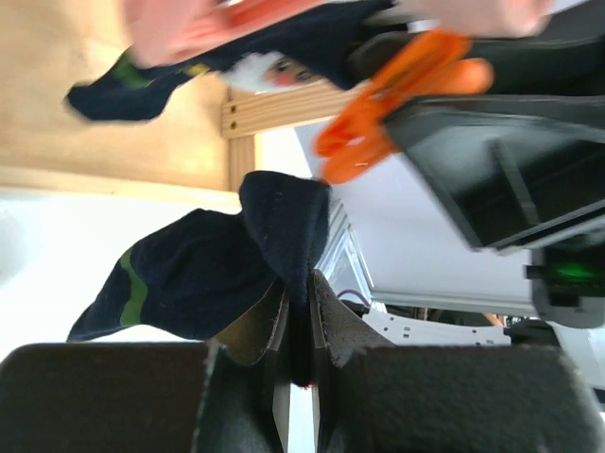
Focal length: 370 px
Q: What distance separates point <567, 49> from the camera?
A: 0.116 m
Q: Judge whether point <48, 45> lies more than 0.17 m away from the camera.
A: yes
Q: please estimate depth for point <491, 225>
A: 0.123 m
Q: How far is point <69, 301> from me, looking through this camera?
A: 0.349 m
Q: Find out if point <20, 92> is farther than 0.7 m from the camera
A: no
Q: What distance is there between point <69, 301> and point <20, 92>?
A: 0.186 m
